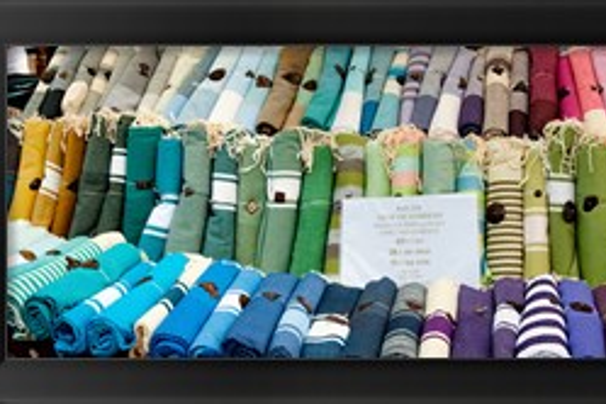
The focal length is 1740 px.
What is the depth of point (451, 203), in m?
3.673
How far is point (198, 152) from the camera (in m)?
3.769
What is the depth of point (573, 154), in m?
3.797
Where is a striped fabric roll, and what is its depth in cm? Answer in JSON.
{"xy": [541, 322], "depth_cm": 330.5}
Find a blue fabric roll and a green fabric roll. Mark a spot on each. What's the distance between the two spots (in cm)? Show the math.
Blue fabric roll: pixel (132, 307), depth ~ 334.0 cm
Green fabric roll: pixel (563, 195), depth ~ 377.5 cm
Offset across the image ~ 85.9 cm
Depth offset = 377.5 - 334.0 = 43.5 cm
Distance = sqrt(offset across the image**2 + depth offset**2) = sqrt(85.9**2 + 43.5**2) = 96.3 cm
